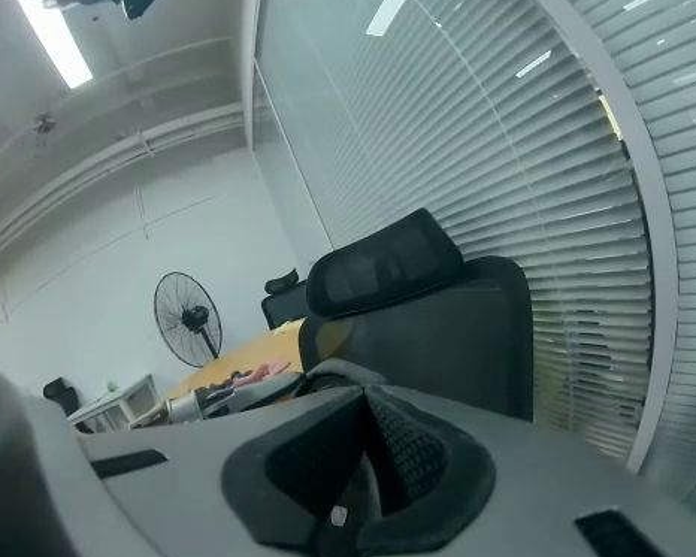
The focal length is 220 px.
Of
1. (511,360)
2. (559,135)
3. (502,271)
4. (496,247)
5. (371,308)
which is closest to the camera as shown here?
(559,135)

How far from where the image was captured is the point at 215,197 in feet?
6.837

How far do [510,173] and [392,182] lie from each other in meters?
0.323

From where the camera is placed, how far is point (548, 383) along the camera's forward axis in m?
0.364

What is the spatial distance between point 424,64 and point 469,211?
313 millimetres

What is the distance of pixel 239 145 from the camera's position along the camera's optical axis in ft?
7.074

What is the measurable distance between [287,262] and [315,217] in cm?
113.3

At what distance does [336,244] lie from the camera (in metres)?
1.071

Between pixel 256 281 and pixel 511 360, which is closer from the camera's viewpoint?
pixel 511 360

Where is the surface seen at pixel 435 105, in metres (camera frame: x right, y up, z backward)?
(0.165, 0.342, -0.354)

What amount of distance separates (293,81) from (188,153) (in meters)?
1.989

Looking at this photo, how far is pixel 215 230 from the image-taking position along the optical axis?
6.805 ft

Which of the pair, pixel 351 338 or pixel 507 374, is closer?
pixel 507 374

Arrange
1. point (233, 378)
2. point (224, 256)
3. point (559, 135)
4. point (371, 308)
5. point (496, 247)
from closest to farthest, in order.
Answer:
point (559, 135) < point (496, 247) < point (371, 308) < point (233, 378) < point (224, 256)

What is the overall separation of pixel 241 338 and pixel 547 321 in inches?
91.39

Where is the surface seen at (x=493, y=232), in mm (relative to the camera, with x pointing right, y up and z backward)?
(278, 88, -375)

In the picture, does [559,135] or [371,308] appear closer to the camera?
[559,135]

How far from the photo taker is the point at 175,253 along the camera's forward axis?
1.961 meters

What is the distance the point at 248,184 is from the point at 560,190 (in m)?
2.497

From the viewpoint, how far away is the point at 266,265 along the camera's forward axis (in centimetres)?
217.1

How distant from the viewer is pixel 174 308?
5.100ft

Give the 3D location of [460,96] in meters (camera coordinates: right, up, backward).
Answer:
(0.195, 0.327, -0.303)

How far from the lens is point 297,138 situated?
0.972 meters
